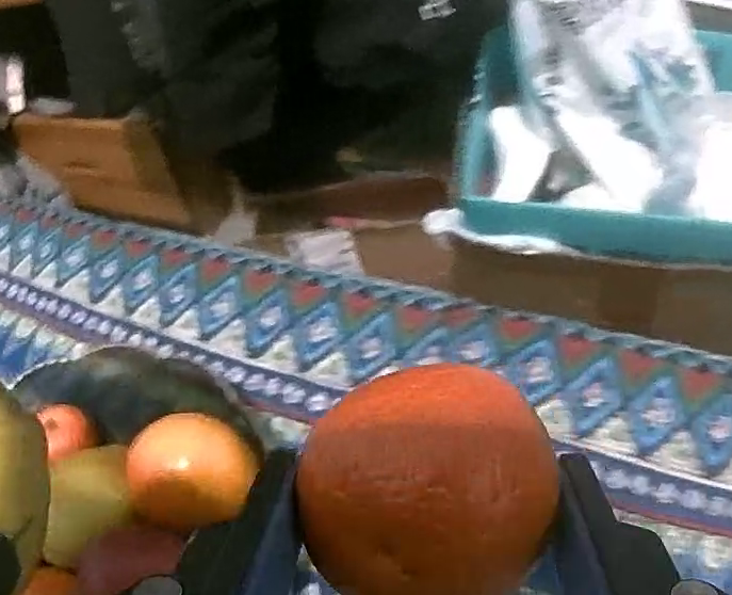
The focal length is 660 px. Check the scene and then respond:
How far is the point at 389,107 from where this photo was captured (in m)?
0.66

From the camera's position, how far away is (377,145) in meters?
0.88

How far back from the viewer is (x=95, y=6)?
1.969ft

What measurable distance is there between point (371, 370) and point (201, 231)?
0.68 metres

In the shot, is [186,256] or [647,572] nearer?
[647,572]

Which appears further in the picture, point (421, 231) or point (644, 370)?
point (421, 231)

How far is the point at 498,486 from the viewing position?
9.5 cm

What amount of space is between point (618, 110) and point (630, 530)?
47.6 cm

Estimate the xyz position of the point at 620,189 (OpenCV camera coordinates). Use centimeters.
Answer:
(20.3, -8.8, 49.5)

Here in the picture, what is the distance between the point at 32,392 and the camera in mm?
372

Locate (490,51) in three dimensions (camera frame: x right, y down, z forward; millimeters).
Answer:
(114, -232, 582)

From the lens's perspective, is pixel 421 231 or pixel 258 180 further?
pixel 258 180

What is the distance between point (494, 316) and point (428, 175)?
1.570 ft

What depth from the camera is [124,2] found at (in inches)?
22.96

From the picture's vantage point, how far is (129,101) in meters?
0.68

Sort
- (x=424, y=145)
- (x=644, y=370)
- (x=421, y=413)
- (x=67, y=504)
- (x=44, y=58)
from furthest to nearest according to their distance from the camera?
(x=44, y=58), (x=424, y=145), (x=644, y=370), (x=67, y=504), (x=421, y=413)

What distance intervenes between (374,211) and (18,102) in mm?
644

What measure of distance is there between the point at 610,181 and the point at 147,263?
360 mm

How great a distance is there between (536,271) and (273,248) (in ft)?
1.20

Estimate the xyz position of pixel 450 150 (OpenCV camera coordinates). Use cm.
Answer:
(10.7, -18.9, 83.1)

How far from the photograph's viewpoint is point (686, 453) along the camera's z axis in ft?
1.01

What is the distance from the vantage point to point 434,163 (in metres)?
0.83

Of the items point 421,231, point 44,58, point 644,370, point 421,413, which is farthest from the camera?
point 44,58
